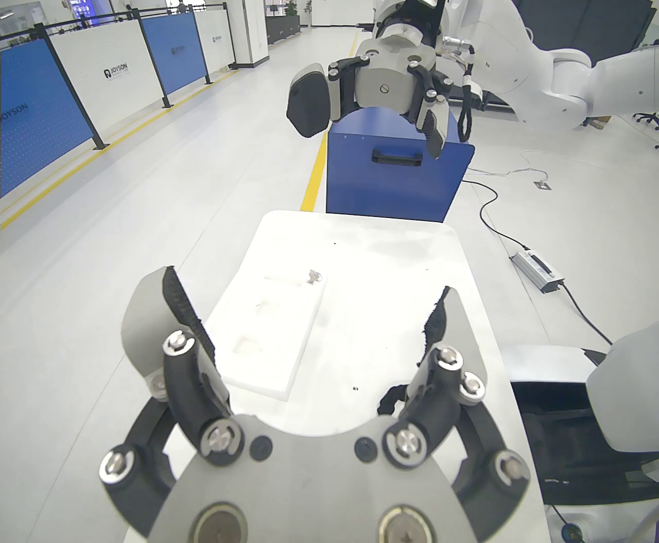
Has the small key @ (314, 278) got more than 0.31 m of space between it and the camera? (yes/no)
Yes.
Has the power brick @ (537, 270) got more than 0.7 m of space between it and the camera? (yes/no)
Yes.
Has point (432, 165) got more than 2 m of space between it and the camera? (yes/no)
No.
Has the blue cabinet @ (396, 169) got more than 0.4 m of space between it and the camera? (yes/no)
Yes.
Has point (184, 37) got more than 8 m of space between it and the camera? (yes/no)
No.
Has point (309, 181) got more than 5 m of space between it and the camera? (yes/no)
No.
